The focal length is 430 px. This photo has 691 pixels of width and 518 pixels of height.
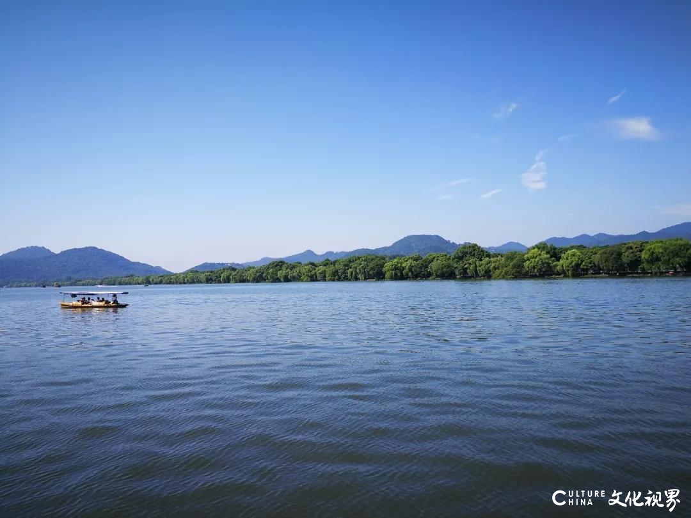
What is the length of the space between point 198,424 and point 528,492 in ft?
29.1

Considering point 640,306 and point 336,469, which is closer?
point 336,469

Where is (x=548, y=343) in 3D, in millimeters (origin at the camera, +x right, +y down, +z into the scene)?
(11195, 4672, 23812)

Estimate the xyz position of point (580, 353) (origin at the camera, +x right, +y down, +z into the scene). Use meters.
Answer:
(11.38, 4.57, 20.91)

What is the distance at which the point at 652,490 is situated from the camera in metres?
8.27

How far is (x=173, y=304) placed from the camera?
74.1 metres

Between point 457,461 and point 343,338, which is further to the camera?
point 343,338

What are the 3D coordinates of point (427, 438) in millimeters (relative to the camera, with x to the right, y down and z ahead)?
(2065, 4543, 10938)

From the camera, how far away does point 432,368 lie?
18.7 meters

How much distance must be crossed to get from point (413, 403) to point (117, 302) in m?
63.7

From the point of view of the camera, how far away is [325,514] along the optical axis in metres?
7.73

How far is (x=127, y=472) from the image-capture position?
968cm

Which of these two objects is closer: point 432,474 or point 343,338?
point 432,474

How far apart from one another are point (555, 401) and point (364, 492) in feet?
26.5

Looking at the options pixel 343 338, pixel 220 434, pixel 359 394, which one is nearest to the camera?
pixel 220 434

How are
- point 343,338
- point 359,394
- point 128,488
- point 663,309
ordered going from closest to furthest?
point 128,488 < point 359,394 < point 343,338 < point 663,309

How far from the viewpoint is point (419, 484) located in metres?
8.65

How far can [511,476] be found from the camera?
29.1 feet

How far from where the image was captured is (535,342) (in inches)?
960

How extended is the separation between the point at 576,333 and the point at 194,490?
25.4 m

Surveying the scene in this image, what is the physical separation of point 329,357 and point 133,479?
13.2 metres

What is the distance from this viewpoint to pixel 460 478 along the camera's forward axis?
8883mm

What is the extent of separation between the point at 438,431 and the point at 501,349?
12681 mm
